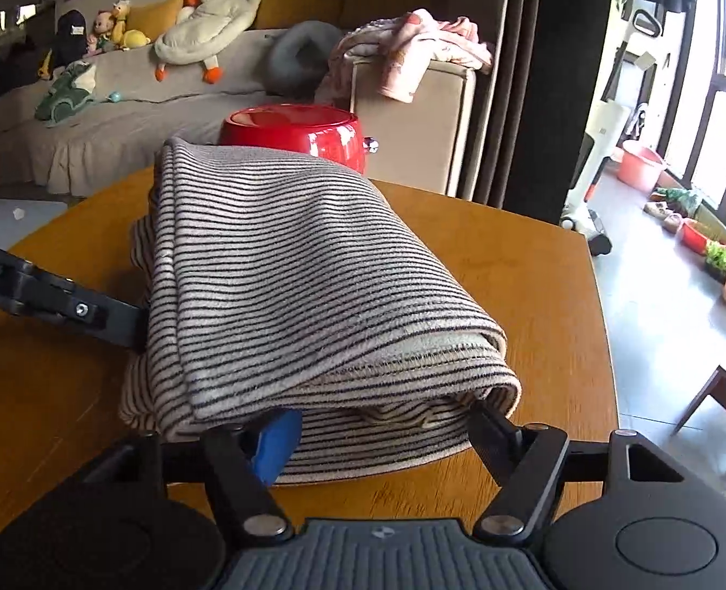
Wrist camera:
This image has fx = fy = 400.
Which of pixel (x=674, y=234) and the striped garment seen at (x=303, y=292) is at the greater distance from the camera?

pixel (x=674, y=234)

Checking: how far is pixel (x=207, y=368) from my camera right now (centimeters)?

12.7 cm

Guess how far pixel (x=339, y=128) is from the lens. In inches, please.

23.2 in

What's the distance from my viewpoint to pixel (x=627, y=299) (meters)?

1.316 m

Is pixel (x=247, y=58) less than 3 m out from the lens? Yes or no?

yes

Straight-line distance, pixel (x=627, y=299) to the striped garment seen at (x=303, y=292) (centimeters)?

156.3 cm

